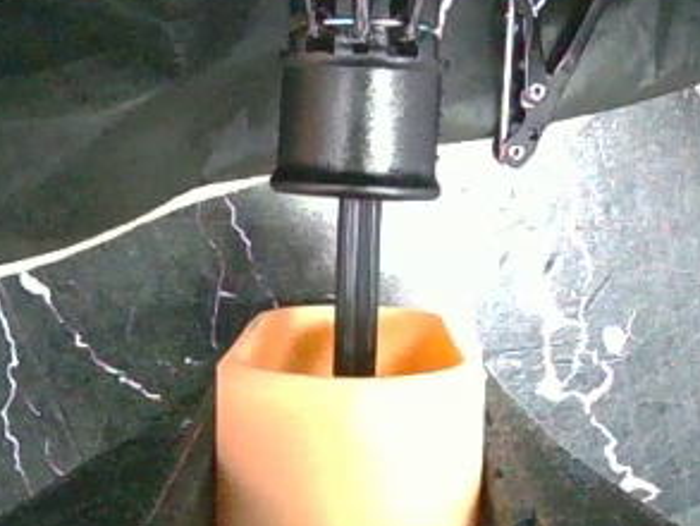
Q1. What is the true 3D distance from pixel <588, 51> to pixel <352, 185>?
A. 7.3cm
B. 4.4cm
C. 12.0cm
D. 2.7cm
A1. A

Q2. how far is it pixel <505, 41> to pixel <565, 460>
A. 7.6cm
B. 16.1cm
A2. A

Q3. Is it the case that pixel <588, 51> lies farther from the camera than pixel <409, 15>?
A. Yes
B. No
A3. A

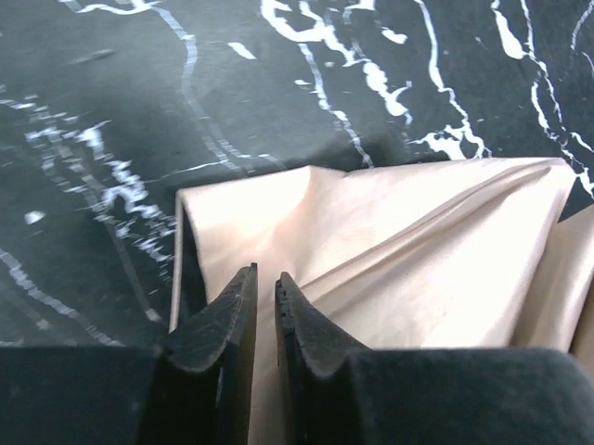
Q4. What is the true 3D distance from pixel <412, 319> to pixel <273, 258>?
A. 6.0cm
B. 16.0cm
C. 9.8cm
A4. A

Q5. how far is it pixel <96, 191> to pixel <305, 66>
A. 9.9cm
B. 38.0cm
C. 19.4cm
A5. A

Q6. Is it the case that pixel <273, 258> lies farther from the camera than pixel <412, 319>?
A. Yes
B. No
A6. A

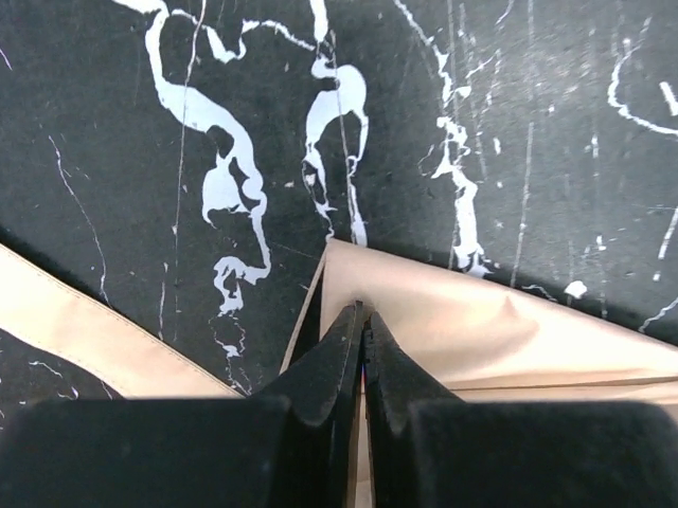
Q7. What is the true 3D distance from pixel <477, 336> to pixel <570, 51>?
A. 4.9cm
B. 9.1cm
A7. B

Q8. how far is it pixel <303, 201> to pixel <479, 112>
A. 1.8cm
B. 11.5cm
C. 6.2cm
D. 3.4cm
A8. C

